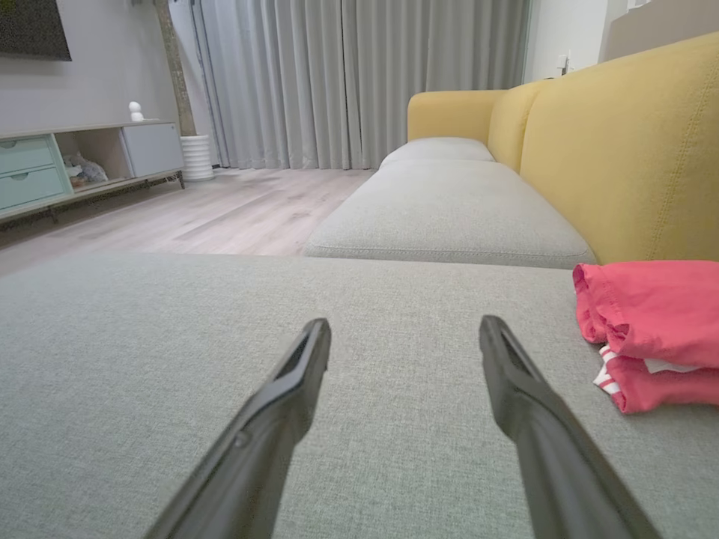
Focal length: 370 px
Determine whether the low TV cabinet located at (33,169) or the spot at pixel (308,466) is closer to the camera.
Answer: the spot at pixel (308,466)
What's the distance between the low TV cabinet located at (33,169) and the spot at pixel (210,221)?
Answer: about 0.85 metres
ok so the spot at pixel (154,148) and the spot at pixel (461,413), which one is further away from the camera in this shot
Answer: the spot at pixel (154,148)
